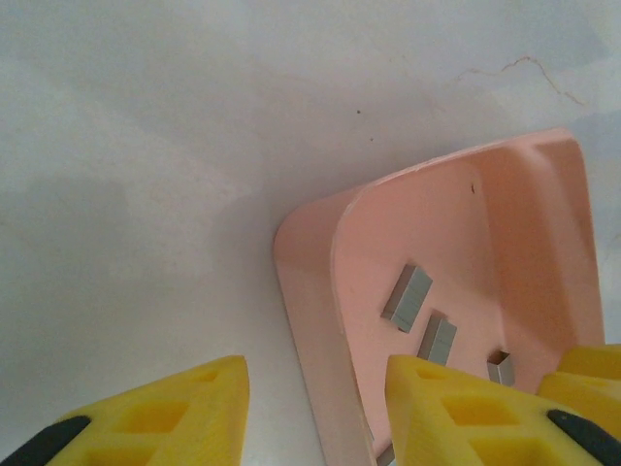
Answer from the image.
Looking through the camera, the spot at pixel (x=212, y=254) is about 11.6 centimetres away.
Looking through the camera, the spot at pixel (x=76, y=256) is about 9.7 centimetres away.
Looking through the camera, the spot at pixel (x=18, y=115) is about 9.0 centimetres away.
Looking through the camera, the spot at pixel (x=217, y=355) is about 11.8 centimetres away.
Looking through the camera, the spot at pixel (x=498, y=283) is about 18.7 centimetres away.
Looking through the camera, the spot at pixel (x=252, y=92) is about 12.2 centimetres away.
